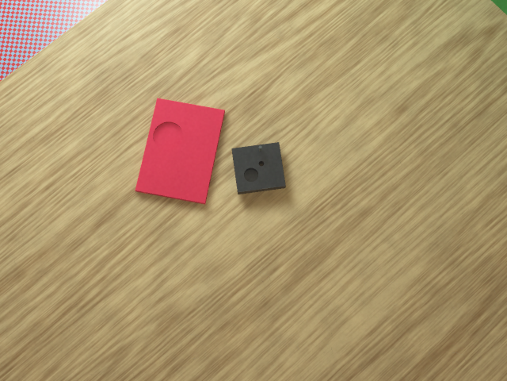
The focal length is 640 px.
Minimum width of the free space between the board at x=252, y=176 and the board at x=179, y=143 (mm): 27 mm
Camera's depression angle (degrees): 76°
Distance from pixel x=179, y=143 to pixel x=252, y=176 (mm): 145 mm
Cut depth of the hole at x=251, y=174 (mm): 11 mm
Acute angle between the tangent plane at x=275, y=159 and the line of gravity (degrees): 90°
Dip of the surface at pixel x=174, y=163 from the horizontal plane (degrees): 0°
